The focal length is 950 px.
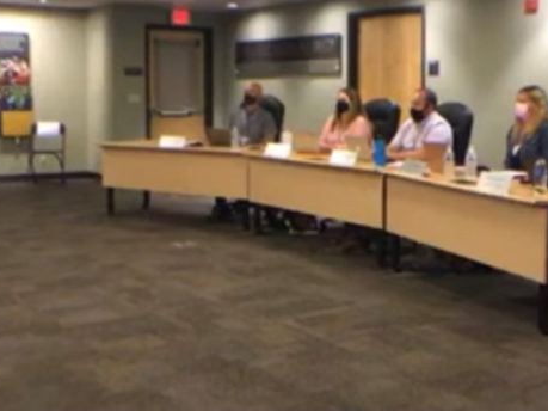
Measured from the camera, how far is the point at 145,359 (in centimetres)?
415

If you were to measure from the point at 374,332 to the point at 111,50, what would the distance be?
8.17 metres

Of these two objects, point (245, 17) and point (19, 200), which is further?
point (245, 17)

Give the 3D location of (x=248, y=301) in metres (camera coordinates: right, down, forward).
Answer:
(-0.14, 0.53, 5.23)

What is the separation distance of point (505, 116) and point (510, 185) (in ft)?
12.9

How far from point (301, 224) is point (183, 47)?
19.1ft

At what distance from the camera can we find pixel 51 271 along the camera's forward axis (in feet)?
19.9

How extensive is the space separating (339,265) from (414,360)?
213cm

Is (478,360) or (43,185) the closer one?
(478,360)

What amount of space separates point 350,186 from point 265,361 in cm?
238

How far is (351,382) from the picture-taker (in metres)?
3.83

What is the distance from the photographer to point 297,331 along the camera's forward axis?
461 cm

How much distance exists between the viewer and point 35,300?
5.26m

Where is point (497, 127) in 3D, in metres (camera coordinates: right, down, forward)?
(2.02, -0.71, 8.65)

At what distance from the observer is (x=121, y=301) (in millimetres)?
5230

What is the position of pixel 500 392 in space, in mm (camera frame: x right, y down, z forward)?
(880, 726, 3710)

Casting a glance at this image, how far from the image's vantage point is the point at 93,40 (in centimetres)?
1226

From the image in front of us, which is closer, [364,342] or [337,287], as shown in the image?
[364,342]

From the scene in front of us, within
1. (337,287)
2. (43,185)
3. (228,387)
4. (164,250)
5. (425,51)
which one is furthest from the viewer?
(43,185)

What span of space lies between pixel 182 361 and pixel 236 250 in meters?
2.74

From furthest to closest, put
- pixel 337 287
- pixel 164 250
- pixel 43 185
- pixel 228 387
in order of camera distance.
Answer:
pixel 43 185 > pixel 164 250 > pixel 337 287 > pixel 228 387

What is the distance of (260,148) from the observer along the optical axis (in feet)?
25.4

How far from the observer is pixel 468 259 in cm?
563
